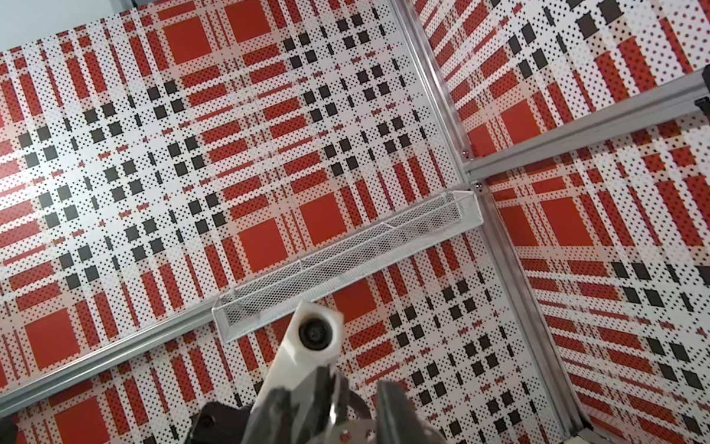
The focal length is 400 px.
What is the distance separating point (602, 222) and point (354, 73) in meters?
0.47

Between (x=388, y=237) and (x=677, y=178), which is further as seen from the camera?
(x=388, y=237)

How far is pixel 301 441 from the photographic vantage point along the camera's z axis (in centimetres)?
15.9

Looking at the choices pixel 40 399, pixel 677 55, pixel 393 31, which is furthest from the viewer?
pixel 393 31

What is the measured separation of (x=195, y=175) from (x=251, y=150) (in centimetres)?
10.8

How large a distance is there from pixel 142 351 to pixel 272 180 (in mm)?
337

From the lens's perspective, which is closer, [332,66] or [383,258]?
[383,258]

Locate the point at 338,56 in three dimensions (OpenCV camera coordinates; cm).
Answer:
(-3.4, -30.0, 74.5)

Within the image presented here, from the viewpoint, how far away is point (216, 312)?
60.0 centimetres

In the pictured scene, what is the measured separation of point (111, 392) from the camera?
2.125ft

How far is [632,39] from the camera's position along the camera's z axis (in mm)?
404

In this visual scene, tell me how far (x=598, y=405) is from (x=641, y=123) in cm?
51.0

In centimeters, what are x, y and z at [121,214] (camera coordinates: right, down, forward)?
(-40.3, -1.4, 66.2)

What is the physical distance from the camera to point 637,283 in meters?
0.54

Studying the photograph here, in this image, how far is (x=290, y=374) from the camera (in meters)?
0.24

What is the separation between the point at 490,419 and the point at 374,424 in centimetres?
72.2

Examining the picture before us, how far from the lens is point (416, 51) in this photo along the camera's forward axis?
2.479 feet

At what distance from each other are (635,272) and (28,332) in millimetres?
897

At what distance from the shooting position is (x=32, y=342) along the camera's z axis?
63.1 centimetres

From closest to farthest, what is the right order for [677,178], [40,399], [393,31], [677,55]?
[677,55] → [677,178] → [40,399] → [393,31]

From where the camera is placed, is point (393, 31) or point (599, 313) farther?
point (393, 31)

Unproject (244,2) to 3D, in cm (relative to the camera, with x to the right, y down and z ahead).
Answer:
(-21.1, -39.3, 71.5)

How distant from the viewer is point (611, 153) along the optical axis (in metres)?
0.49
